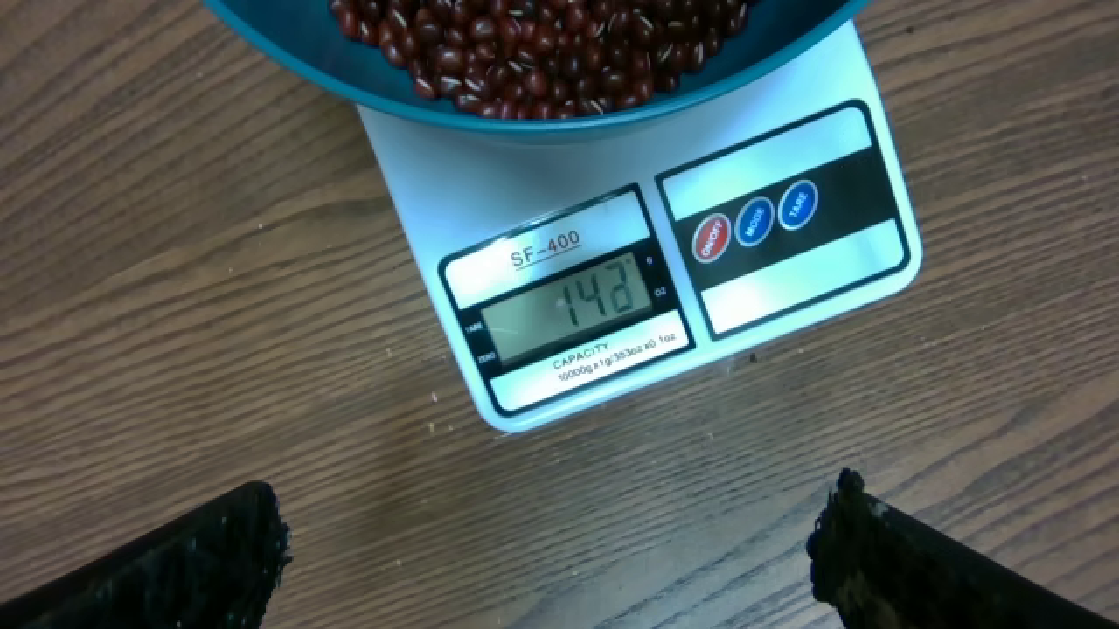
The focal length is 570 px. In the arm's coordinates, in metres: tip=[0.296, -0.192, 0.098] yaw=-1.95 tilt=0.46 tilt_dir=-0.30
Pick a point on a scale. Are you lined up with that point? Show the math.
Scale: at (789, 299)
Where the gripper would land: (569, 419)
Gap right in the image ~ 0.070 m
Gap up in the image ~ 0.040 m
Image right, in the arm's axes = (cos(yaw), sin(yaw)) = (cos(-1.95), sin(-1.95)) = (-0.370, -0.929)
Image up, in the arm's axes = (-sin(yaw), cos(yaw)) = (0.929, -0.370)
Move = gap right * image right + gap up * image up = 0.070 * (-0.370, -0.929) + 0.040 * (0.929, -0.370) = (0.011, -0.080) m
Target = tip + move = (0.296, -0.192) + (0.011, -0.080) = (0.307, -0.272) m
Distance to move = sqrt(0.011**2 + (-0.080)**2) = 0.081 m
Lined up (within 0.02 m)? 0.081 >= 0.02, so no
